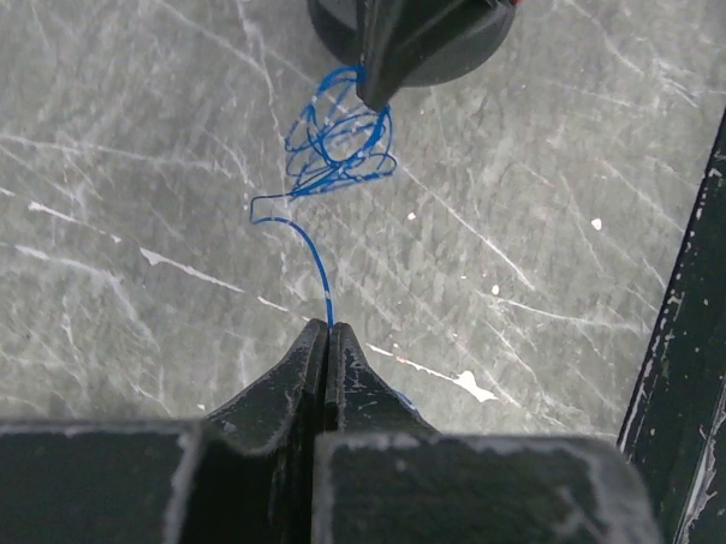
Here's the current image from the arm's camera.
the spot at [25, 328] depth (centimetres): 44
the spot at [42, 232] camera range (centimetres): 45
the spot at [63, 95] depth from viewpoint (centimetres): 48
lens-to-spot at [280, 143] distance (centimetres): 47
